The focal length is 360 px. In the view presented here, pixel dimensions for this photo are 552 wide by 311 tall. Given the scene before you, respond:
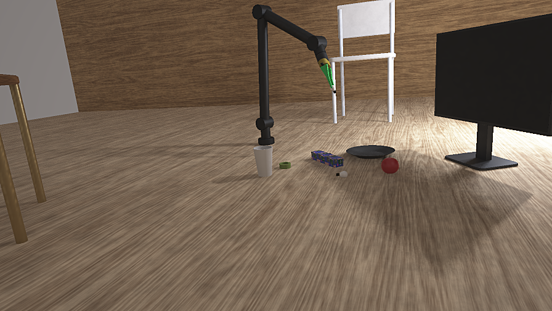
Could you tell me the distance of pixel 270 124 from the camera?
6.661ft

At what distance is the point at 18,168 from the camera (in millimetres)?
1927

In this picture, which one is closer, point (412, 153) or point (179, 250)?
point (179, 250)

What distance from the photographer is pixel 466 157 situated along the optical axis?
56.81 inches

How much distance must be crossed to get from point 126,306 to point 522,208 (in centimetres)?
99.5

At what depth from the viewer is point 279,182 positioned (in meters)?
1.348

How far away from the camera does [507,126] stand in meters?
1.250

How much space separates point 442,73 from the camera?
5.115 ft

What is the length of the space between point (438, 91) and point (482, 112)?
0.280 meters

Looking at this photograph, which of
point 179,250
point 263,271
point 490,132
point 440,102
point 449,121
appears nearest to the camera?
point 263,271

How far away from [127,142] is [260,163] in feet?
4.773

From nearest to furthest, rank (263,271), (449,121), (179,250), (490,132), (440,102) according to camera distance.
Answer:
1. (263,271)
2. (179,250)
3. (490,132)
4. (440,102)
5. (449,121)

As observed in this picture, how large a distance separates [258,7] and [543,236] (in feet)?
5.099

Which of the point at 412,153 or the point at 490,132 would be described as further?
the point at 412,153

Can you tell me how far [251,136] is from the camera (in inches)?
91.86

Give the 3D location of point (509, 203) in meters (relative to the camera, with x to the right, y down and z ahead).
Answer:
(0.649, 0.135, 0.999)

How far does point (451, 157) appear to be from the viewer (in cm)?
145.9

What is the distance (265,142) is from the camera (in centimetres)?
202.1

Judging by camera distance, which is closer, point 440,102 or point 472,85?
point 472,85

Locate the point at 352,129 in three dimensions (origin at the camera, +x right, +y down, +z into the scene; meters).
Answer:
(0.494, -0.169, 2.312)

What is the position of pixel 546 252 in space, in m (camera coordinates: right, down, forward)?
(0.564, 0.201, 0.749)

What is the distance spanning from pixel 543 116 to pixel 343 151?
81.5 centimetres

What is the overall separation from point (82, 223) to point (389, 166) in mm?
1042
